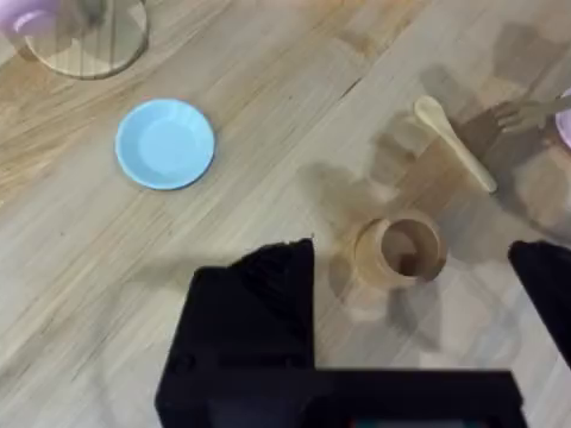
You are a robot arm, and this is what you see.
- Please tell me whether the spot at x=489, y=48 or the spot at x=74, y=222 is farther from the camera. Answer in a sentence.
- For the spot at x=489, y=48 versus the spot at x=74, y=222, the deeper object is the spot at x=489, y=48.
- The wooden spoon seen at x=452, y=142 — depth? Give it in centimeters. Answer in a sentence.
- The depth of the wooden spoon seen at x=452, y=142 is 39.4 cm.
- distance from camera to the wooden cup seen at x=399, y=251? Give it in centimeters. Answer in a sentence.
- The range from the camera to the wooden cup seen at x=399, y=251 is 36.6 cm.
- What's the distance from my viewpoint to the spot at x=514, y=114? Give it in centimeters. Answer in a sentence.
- From the viewpoint of this photo, the spot at x=514, y=114 is 35.1 cm away.
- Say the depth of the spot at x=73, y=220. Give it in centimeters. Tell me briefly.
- The spot at x=73, y=220 is at a depth of 36.0 cm.
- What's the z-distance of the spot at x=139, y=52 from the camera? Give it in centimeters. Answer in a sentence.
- The photo places the spot at x=139, y=52 at a depth of 39.1 cm.
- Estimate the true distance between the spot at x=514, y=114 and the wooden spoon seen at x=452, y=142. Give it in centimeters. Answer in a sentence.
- The spot at x=514, y=114 and the wooden spoon seen at x=452, y=142 sit about 5.8 cm from each other.
